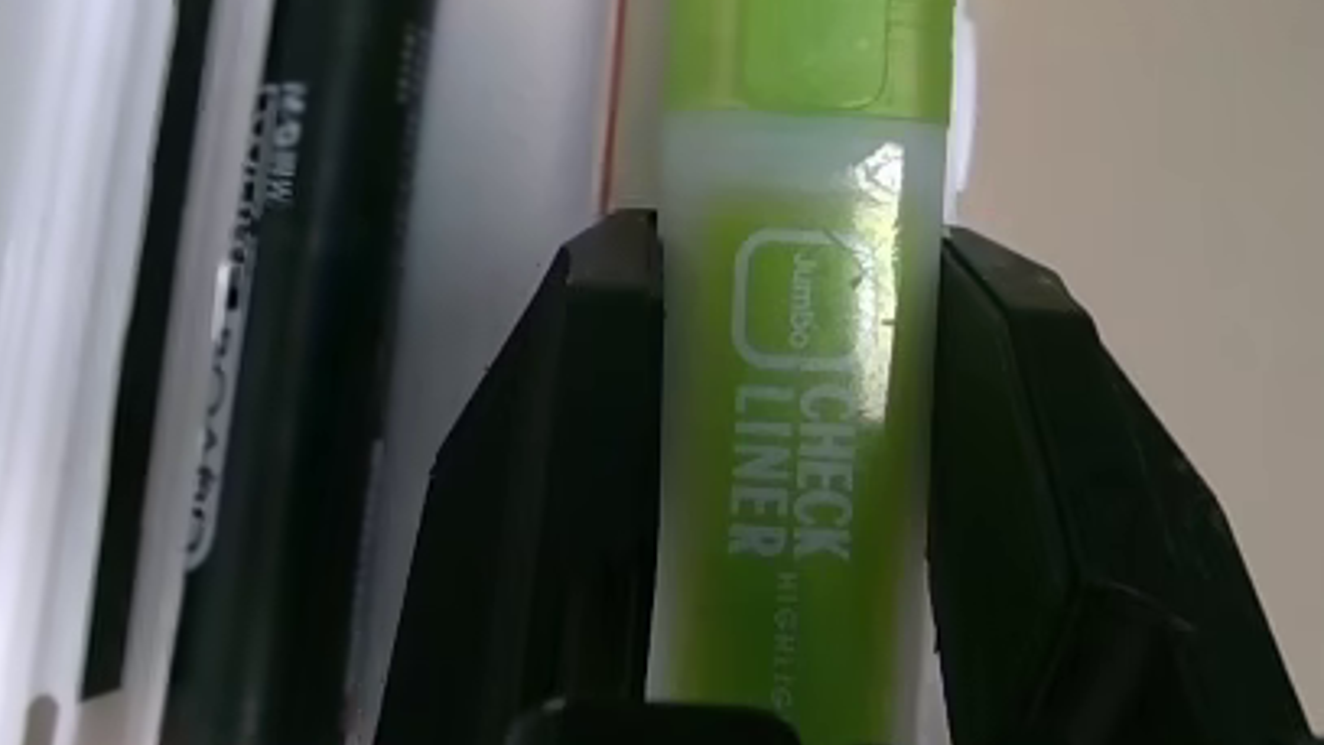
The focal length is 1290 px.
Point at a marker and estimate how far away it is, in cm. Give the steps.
Location: (310, 287)
Edge pixels: (234, 235), (399, 259)
Size in pixels = √((399 − 234)² + (259 − 235)²) = 167 px
Actual size ≈ 1.7 cm
Distance = focal length × actual size ÷ size in pixels = 1290 × 1.7 ÷ 167 = 13.1 cm
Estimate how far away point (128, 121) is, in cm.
13.5
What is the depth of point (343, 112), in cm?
13.5
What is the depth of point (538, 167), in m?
0.144
